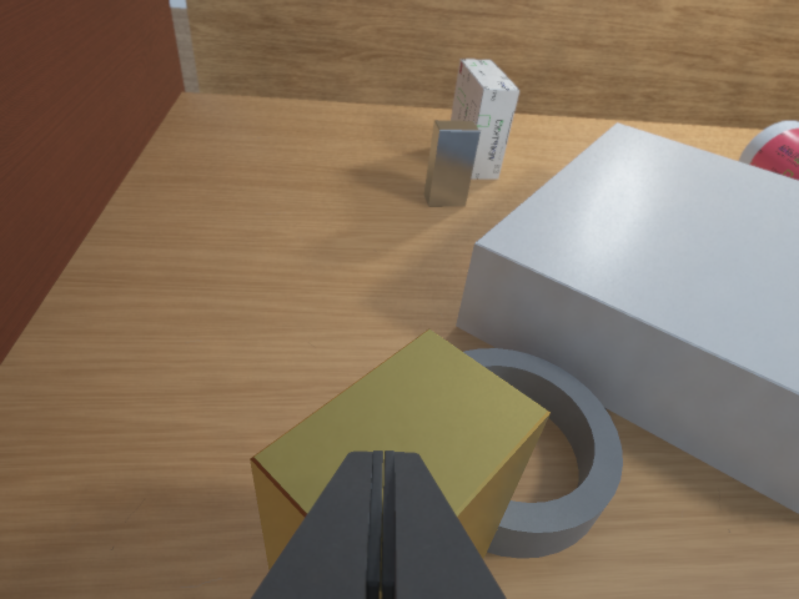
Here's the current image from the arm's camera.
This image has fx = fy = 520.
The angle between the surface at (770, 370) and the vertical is 90°.
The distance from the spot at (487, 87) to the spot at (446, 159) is 0.074 metres.
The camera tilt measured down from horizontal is 41°.
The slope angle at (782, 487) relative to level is 90°.
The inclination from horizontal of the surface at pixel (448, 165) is 90°.
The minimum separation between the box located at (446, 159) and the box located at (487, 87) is 0.031 metres.
